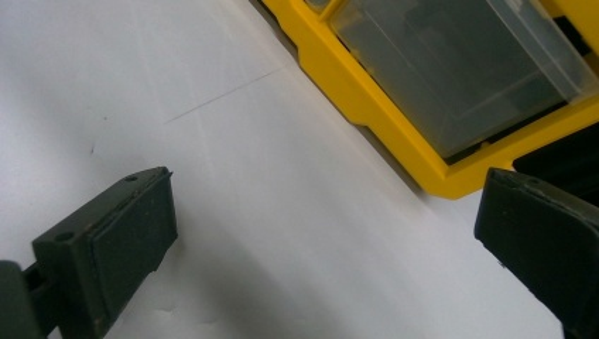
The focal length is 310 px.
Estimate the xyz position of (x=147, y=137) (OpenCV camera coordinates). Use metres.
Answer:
(-0.057, -0.012, 0.116)

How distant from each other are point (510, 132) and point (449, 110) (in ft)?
0.106

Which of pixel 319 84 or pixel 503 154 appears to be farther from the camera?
pixel 319 84

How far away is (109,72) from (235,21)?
0.087 m

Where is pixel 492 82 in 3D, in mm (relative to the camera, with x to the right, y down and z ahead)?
(99, -44, 155)

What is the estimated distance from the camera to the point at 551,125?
144 millimetres

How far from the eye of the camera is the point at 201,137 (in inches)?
5.11

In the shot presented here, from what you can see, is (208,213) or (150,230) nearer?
(150,230)

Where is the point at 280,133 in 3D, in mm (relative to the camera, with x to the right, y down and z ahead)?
(-9, -18, 158)

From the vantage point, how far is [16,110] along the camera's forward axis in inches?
3.74

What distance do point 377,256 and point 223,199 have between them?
85 mm

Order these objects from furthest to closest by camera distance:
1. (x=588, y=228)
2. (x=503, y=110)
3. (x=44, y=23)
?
1. (x=503, y=110)
2. (x=44, y=23)
3. (x=588, y=228)

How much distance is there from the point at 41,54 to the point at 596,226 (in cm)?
16.6

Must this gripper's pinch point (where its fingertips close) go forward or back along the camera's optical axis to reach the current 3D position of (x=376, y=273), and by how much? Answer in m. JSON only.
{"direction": "forward", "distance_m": 0.038}

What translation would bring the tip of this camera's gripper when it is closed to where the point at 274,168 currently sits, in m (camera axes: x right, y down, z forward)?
(-0.020, -0.007, 0.033)

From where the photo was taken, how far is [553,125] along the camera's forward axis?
0.472ft

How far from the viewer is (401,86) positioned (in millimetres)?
181

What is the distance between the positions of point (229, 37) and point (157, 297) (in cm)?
13.7

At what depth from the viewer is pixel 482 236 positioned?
89 millimetres

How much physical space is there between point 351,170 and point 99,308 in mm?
142

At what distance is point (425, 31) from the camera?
16.0 cm

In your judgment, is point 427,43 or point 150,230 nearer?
point 150,230

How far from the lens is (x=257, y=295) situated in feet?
0.366

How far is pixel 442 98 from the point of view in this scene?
6.78 inches

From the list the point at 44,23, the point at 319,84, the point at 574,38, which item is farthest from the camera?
the point at 319,84

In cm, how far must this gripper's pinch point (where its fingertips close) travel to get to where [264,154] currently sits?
4.4

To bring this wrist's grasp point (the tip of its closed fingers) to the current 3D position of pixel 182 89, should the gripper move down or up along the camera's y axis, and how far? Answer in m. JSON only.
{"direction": "up", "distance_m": 0.042}
